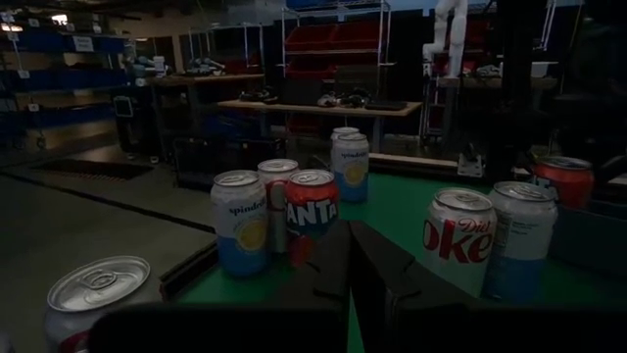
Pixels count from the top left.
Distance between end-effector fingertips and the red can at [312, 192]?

25.2 cm.

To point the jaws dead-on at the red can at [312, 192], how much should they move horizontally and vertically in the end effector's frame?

Left: 1.5 cm; down: 8.1 cm.

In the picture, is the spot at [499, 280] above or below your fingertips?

Below.

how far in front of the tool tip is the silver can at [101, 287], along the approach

6.2 cm.

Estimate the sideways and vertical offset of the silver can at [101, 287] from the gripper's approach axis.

Left: 14.2 cm; down: 7.3 cm.

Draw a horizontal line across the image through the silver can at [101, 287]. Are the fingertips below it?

No.

